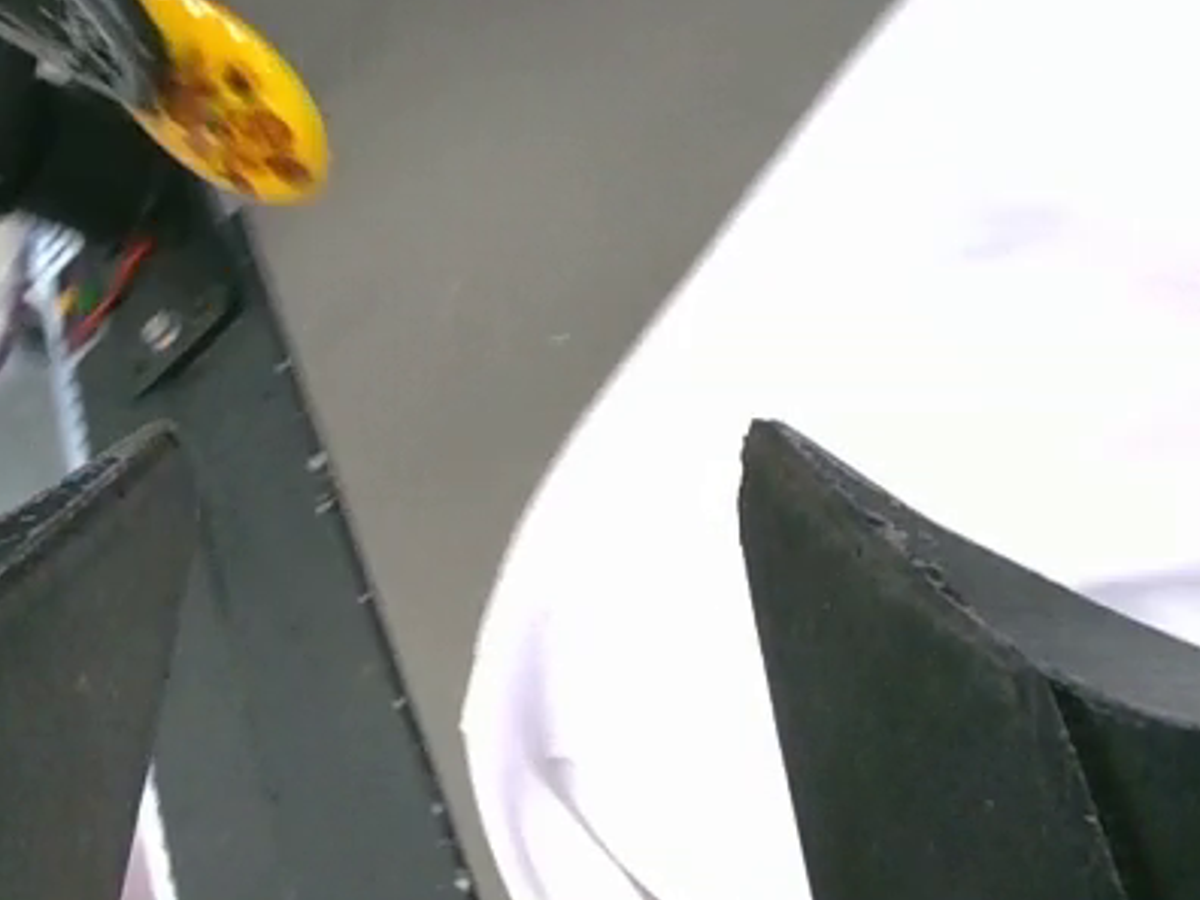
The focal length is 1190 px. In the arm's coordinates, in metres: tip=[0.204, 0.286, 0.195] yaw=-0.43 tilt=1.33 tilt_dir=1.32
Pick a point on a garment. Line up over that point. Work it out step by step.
Garment: pixel (1098, 265)
Where the gripper would land: (929, 597)
Error right in the image ≈ 0.052 m
Error up in the image ≈ 0.068 m
Image right, in the arm's axes = (cos(yaw), sin(yaw)) = (cos(-0.43), sin(-0.43)) = (0.909, -0.417)
Image up, in the arm's axes = (-sin(yaw), cos(yaw)) = (0.417, 0.909)
Move = error right × image right + error up × image up = 0.052 × (0.909, -0.417) + 0.068 × (0.417, 0.909) = (0.076, 0.040) m
New position = tip + move = (0.204, 0.286) + (0.076, 0.040) = (0.280, 0.326) m
Distance to move = √(0.076² + 0.040²) = 0.086 m
Lined up already (within 0.02 m)? 0.086 ≥ 0.02, so no
